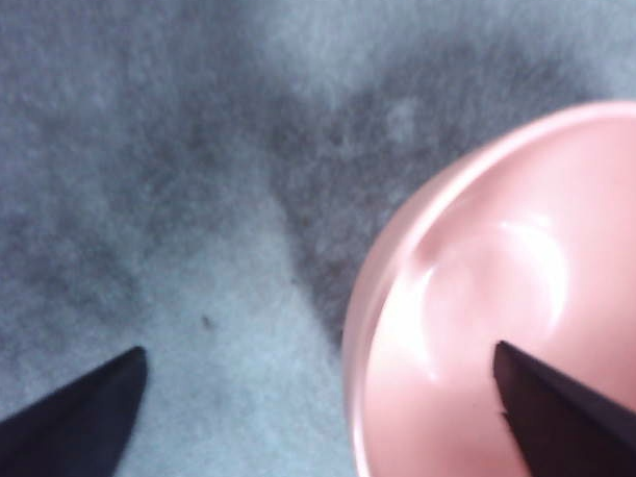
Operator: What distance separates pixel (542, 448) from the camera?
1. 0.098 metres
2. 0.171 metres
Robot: 1.
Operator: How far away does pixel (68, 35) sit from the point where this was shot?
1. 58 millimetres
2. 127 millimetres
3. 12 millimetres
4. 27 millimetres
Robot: 2.
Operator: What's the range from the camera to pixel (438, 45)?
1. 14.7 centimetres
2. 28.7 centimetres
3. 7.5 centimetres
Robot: 1.
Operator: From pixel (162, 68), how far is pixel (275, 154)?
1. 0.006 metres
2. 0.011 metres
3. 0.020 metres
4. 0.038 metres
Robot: 4.
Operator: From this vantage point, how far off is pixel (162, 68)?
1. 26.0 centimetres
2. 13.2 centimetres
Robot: 2.
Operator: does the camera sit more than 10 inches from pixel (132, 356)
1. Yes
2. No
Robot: 2.
